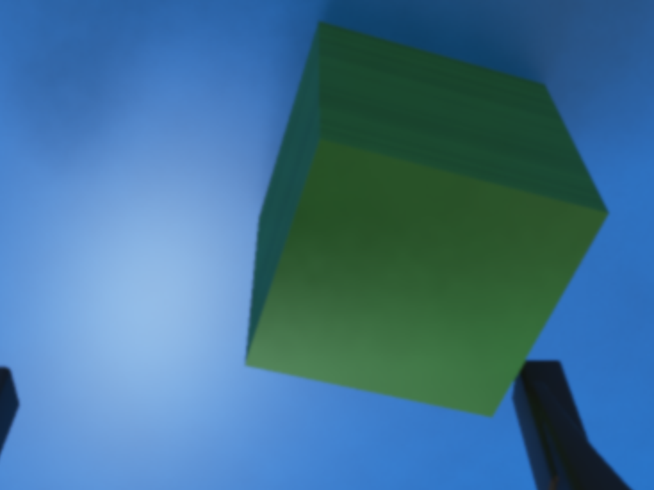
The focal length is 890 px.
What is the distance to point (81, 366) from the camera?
218mm

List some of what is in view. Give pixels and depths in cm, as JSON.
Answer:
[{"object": "cube", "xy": [416, 225], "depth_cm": 13.8}]

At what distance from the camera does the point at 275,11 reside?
0.547 feet

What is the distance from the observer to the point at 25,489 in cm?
24.4

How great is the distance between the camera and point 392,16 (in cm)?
16.7

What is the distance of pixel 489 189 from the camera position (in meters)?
0.135

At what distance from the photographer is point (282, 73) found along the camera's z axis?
0.174m

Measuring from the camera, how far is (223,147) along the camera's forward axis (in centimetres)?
18.3
